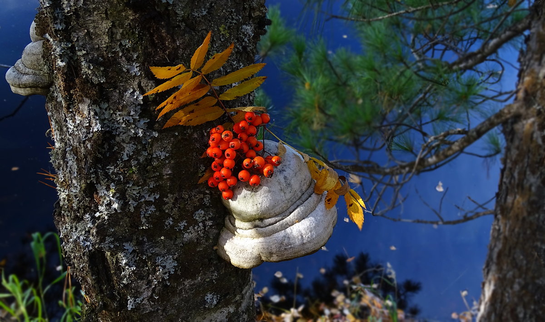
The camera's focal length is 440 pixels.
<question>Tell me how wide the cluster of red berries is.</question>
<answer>about 5.7 cm</answer>
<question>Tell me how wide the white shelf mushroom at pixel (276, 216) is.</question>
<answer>about 9.8 cm</answer>
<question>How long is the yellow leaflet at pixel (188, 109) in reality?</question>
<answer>about 4.7 cm</answer>
